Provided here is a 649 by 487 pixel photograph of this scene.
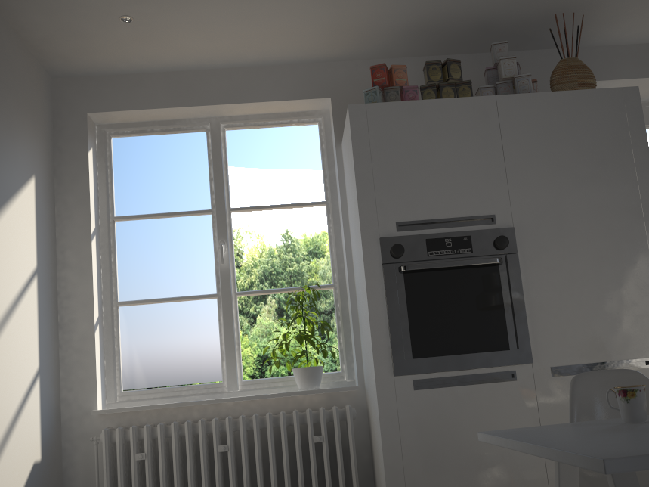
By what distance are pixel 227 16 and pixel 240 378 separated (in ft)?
5.84

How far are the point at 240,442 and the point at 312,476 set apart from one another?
0.41 meters

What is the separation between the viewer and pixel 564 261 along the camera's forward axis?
117 inches

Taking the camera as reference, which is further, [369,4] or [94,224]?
[94,224]

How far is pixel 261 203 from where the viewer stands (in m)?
12.5

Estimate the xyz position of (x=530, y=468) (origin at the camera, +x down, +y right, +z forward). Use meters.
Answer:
(0.95, 0.87, 2.76)

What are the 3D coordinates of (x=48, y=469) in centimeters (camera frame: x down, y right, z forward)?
(103, -126, 302)

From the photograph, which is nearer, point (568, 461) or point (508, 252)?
point (568, 461)

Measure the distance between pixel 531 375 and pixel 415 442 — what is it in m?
0.59

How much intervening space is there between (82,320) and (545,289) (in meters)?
2.23

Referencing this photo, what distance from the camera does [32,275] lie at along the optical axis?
3079mm

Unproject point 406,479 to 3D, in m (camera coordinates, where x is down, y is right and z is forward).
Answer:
(0.99, 0.34, 2.74)

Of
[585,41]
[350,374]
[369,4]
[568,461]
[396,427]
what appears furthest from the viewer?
[585,41]

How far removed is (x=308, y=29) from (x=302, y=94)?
382mm

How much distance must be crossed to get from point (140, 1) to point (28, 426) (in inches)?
75.0

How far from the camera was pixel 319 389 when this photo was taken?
3.23m

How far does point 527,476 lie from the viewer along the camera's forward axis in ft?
9.04

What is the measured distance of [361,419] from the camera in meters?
3.28

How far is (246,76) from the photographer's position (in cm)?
367

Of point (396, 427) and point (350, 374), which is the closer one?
point (396, 427)

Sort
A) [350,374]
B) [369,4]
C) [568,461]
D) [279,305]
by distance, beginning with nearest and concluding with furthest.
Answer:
[568,461] → [369,4] → [350,374] → [279,305]

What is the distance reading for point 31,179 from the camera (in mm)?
3188

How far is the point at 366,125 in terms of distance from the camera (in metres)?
3.08
